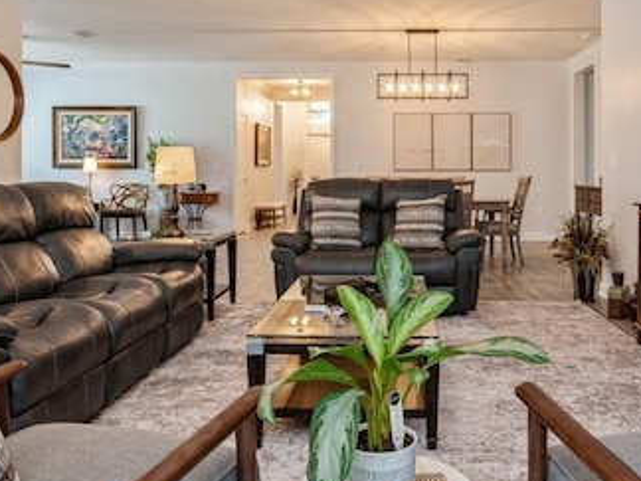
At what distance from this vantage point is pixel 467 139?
27.5 ft

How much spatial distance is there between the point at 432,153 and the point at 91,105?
5.13 m

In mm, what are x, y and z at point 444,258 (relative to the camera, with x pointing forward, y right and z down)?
(4127, 885, 119)

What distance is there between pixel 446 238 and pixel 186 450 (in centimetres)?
364

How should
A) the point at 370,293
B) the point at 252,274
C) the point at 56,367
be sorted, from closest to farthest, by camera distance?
the point at 56,367 < the point at 370,293 < the point at 252,274

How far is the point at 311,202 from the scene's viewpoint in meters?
4.76

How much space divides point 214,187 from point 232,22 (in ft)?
9.93

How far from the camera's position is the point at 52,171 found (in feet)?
30.7

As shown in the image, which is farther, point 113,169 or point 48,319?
point 113,169

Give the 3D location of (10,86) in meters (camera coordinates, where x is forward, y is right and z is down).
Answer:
(4.81, -2.39, -1.22)

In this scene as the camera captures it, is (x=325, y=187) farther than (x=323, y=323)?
Yes

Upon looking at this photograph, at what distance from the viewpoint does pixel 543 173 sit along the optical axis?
27.2 feet

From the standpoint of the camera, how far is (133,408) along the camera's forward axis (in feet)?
9.21

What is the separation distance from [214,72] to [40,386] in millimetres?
7136

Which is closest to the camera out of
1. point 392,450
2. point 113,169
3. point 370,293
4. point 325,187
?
point 392,450

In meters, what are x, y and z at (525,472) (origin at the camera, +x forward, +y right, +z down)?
(2.07, 0.72, 0.80)

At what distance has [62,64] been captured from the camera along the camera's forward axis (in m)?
8.51

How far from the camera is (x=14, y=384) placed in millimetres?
2220

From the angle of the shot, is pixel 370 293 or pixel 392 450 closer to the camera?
pixel 392 450

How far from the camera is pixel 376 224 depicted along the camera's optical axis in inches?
188

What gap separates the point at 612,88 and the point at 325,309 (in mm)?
3101

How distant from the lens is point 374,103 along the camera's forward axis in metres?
8.40

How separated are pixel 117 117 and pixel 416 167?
177 inches
